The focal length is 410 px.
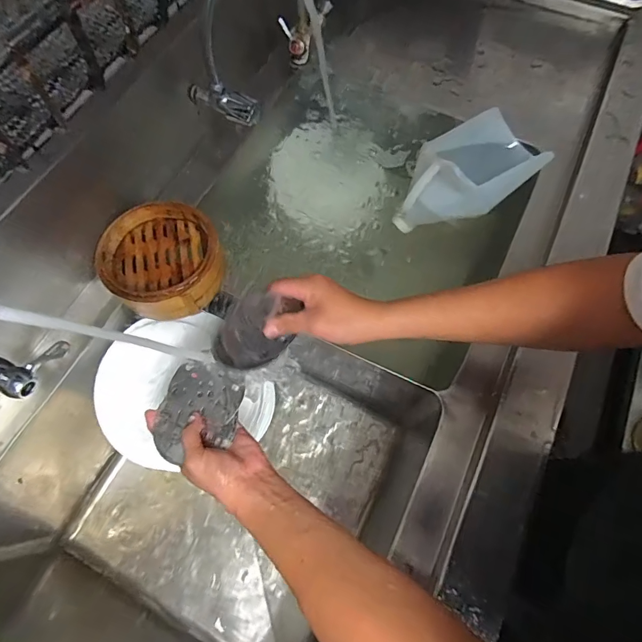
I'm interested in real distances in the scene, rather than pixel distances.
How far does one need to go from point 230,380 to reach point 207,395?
0.033 metres

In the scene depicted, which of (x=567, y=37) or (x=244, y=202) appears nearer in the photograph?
(x=244, y=202)

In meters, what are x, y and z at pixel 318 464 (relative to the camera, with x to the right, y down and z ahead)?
(-0.007, 0.278, 0.813)

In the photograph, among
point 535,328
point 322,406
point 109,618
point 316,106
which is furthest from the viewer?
point 322,406

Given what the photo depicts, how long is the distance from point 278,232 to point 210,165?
7.54 inches

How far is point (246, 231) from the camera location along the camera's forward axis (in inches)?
24.98

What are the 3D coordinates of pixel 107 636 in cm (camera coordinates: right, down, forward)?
(-29.7, 43.6, 58.1)

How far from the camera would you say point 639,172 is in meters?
1.145

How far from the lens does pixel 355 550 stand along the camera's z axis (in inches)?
14.84

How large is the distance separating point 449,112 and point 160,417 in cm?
70.7

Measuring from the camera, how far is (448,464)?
0.772 m

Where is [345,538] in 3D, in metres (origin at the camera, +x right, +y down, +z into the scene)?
(0.022, 0.200, 0.389)

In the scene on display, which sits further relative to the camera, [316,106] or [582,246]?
[316,106]

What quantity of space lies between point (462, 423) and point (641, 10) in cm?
92.9

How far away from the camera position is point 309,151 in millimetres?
703

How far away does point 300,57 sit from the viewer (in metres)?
0.758

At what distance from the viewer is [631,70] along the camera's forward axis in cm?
74.2

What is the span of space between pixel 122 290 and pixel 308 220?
0.970ft

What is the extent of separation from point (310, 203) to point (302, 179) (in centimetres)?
5.1

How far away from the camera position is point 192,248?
0.591m

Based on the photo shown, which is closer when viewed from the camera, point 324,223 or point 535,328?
point 535,328

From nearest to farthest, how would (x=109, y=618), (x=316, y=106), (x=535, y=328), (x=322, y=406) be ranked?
(x=535, y=328) < (x=109, y=618) < (x=316, y=106) < (x=322, y=406)

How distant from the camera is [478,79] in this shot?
0.773 m
